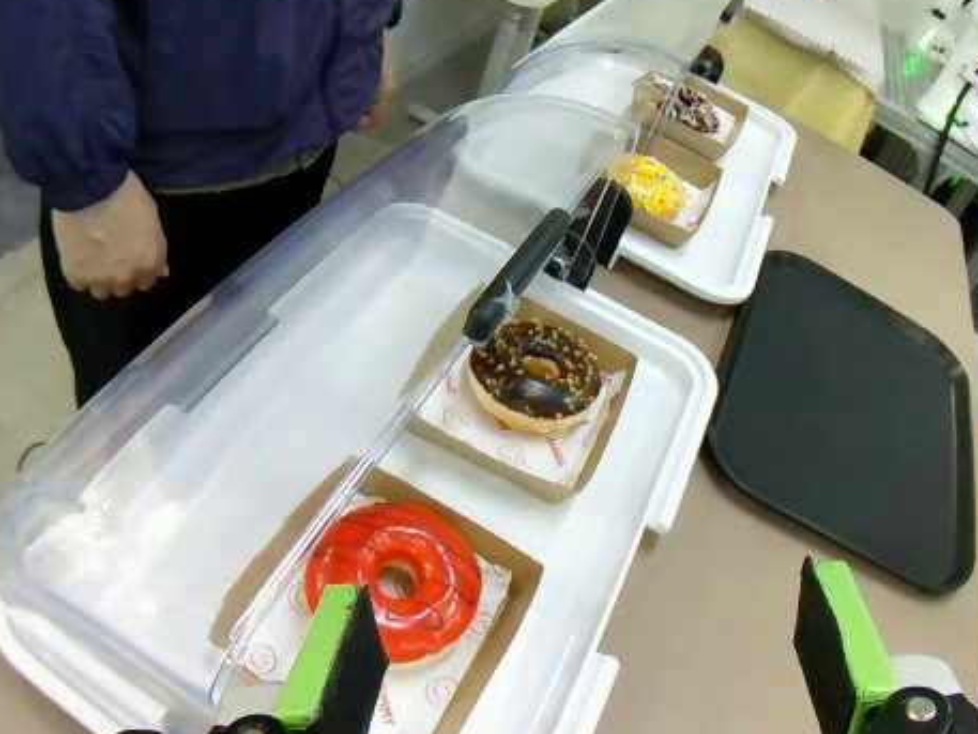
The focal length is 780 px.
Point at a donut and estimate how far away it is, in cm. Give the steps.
Position in the image: (403, 542)
Edge pixels: (329, 531), (468, 626)
Apparent size = sqrt((468 - 329)^2 + (626 - 531)^2) = 168 px
Real size ≈ 9.0 cm
Depth = focal length * real size / apparent size = 780 * 9.0 / 168 = 41.8 cm
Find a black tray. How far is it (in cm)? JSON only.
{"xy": [839, 429], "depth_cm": 62.9}
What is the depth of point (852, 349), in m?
0.714
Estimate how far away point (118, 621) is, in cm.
35.7
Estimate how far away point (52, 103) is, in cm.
43.1
